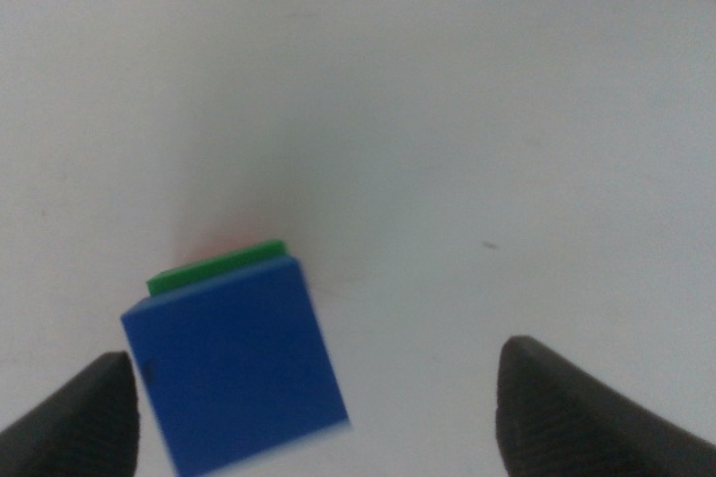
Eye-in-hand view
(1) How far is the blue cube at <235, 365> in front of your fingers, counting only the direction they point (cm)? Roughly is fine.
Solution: around 7 cm
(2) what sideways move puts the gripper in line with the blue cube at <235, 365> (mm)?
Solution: 27 mm to the left
